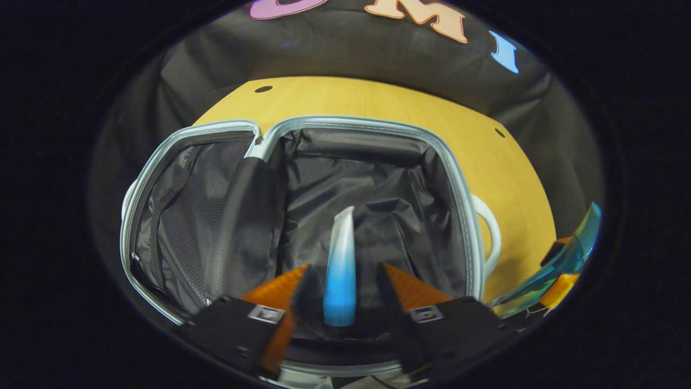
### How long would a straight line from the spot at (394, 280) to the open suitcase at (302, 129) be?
20.5 cm.

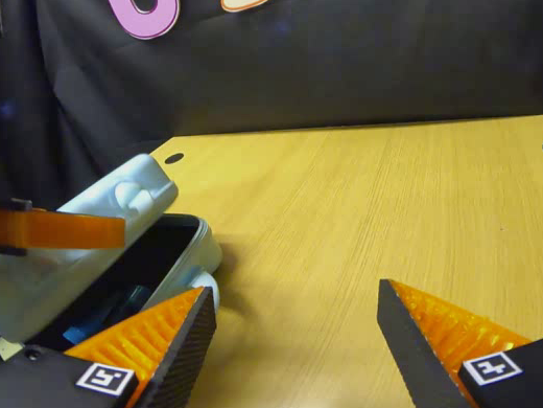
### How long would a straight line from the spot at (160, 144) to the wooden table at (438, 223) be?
84.9 cm.

